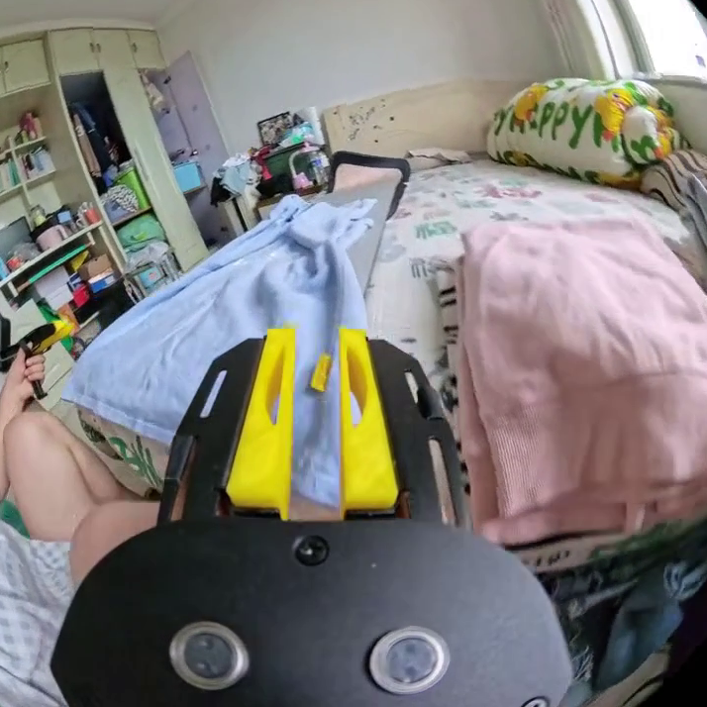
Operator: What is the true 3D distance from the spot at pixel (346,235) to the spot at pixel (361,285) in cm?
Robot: 28.0 centimeters
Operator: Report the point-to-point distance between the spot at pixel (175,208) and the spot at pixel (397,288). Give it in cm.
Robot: 265.4 centimeters
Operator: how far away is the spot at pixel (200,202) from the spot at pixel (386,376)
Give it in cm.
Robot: 328.1 centimeters
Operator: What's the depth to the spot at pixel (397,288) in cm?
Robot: 39.9 centimeters
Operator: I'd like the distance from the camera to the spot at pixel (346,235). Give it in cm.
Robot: 61.7 centimeters
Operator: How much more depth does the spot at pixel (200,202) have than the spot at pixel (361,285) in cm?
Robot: 202.5 centimeters
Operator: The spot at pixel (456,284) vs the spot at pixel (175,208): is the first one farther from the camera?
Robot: nope
